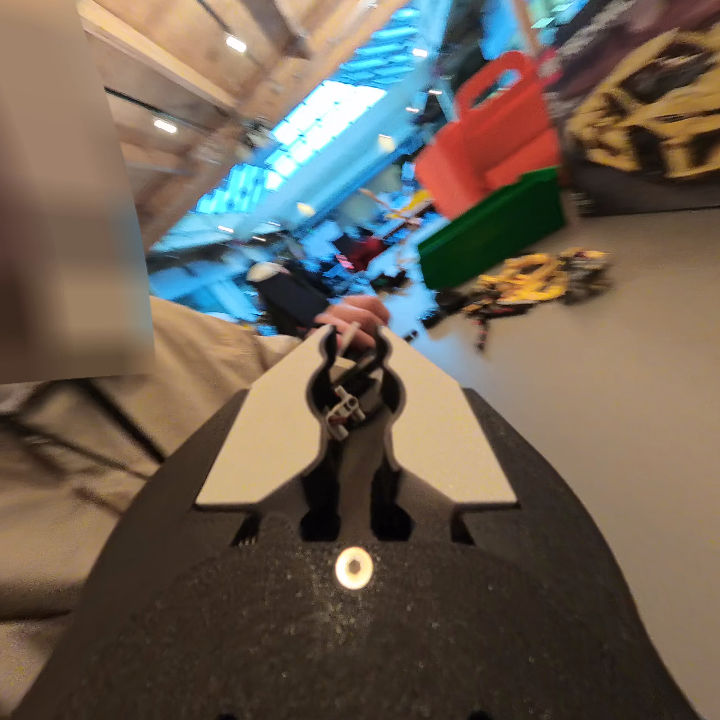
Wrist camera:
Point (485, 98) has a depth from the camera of 390 centimeters.
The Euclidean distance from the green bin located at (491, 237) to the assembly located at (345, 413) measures 55 centimeters.
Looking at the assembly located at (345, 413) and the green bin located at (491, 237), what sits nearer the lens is the assembly.
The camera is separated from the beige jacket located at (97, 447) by 30 centimeters.
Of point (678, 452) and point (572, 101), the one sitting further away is point (572, 101).
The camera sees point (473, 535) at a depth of 6 centimeters.
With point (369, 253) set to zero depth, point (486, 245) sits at -277 centimeters.
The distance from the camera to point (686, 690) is 12 centimeters.
